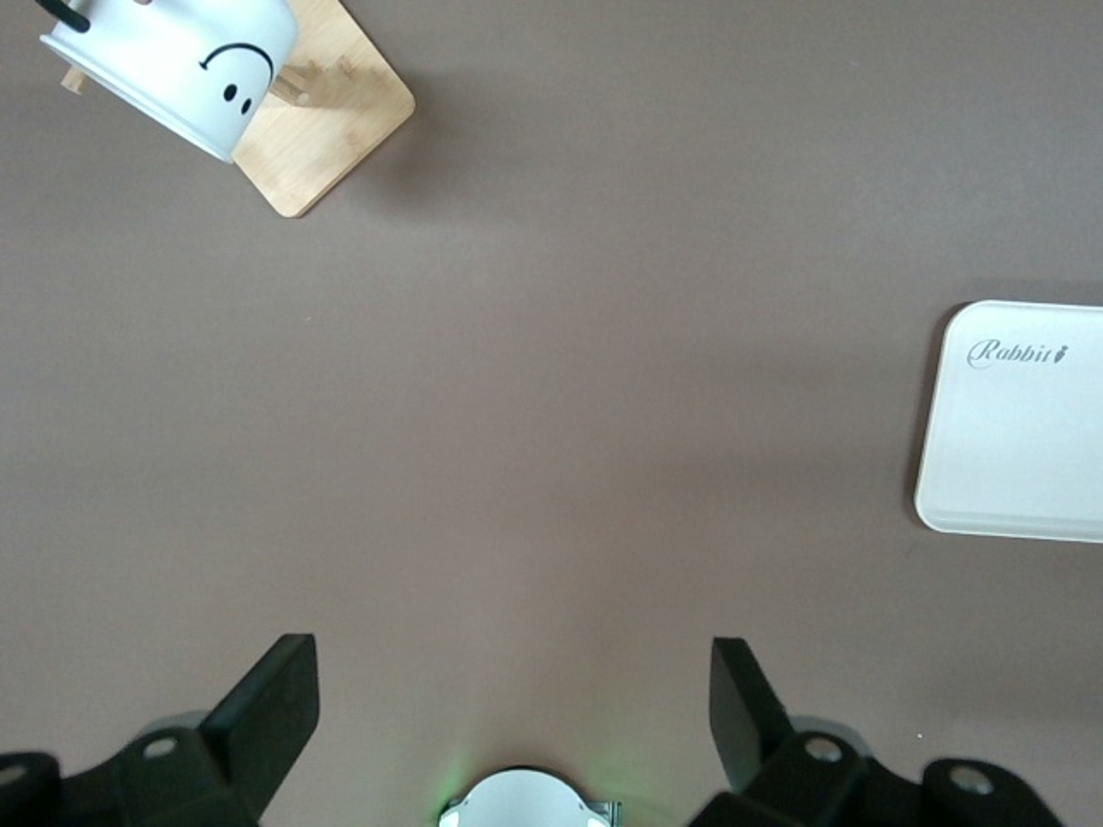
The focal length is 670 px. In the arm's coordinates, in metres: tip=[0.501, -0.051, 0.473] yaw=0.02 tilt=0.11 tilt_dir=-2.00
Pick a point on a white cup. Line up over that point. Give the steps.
White cup: pixel (197, 64)
Spot straight below the gripper: (569, 393)
Error right in the image ≈ -0.171 m
Error up in the image ≈ 0.206 m
Image right, in the arm's axes = (cos(yaw), sin(yaw)) = (cos(0.02), sin(0.02)) = (1.000, 0.020)
Image up, in the arm's axes = (-sin(yaw), cos(yaw)) = (-0.020, 1.000)
Move = error right × image right + error up × image up = -0.171 × (1.000, 0.020) + 0.206 × (-0.020, 1.000) = (-0.175, 0.203) m
Target = tip + move = (0.501, -0.051) + (-0.175, 0.203) = (0.326, 0.152) m
Distance to move = √((-0.175)² + 0.203²) = 0.268 m
Lined up already (within 0.02 m)? 0.268 ≥ 0.02, so no
